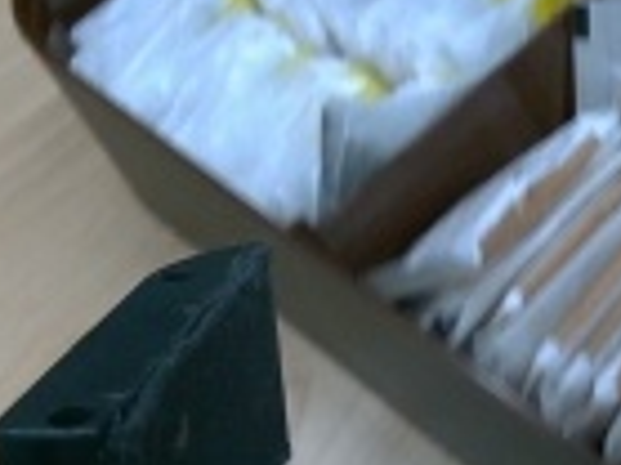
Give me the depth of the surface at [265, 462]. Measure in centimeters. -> In this image, the depth of the surface at [265, 462] is roughly 10.2 cm.
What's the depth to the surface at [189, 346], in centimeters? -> Looking through the camera, the surface at [189, 346] is about 8.6 cm away.
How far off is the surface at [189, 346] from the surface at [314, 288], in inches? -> From the surface at [314, 288] to the surface at [189, 346] it is 5.0 in.
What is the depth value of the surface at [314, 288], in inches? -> From the viewpoint of this photo, the surface at [314, 288] is 8.4 in away.
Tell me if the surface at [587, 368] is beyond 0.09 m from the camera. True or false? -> true
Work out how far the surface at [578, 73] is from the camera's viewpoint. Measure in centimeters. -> The estimated depth of the surface at [578, 73] from the camera is 23.9 cm.
